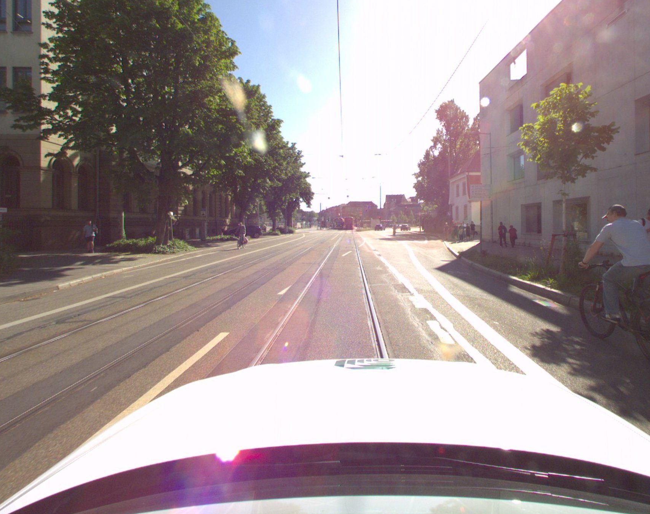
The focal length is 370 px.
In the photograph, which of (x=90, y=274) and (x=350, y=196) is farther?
(x=350, y=196)

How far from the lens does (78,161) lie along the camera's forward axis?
80.9 ft

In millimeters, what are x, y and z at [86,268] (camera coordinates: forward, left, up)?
(15507, 9220, -335)

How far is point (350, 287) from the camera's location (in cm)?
894

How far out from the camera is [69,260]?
59.3ft

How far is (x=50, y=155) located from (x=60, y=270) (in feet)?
29.7

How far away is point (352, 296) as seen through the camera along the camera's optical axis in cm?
783

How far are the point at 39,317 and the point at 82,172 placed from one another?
74.4ft

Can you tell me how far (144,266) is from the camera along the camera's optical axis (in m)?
16.6

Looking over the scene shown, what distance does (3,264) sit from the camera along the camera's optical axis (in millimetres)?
12939

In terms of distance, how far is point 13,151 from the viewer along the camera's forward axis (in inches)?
859

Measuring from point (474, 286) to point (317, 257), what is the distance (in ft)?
30.8

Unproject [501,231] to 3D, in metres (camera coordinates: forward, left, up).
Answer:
(21.95, -11.14, 1.57)

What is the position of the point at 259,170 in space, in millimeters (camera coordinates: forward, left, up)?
(35519, 6168, 8236)

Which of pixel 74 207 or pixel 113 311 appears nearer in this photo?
pixel 113 311

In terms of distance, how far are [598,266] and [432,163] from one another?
67.3m

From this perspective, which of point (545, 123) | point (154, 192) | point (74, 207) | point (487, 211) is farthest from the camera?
point (487, 211)

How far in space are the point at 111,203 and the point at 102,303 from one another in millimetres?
21358

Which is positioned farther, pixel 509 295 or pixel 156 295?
pixel 156 295

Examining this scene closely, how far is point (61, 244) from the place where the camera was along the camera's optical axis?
23.3 metres

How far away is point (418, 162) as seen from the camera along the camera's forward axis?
67.6m

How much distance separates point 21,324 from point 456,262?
13802 millimetres

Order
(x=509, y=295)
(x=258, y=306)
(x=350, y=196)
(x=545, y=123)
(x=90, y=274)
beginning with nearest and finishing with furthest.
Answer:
(x=258, y=306) < (x=509, y=295) < (x=545, y=123) < (x=90, y=274) < (x=350, y=196)
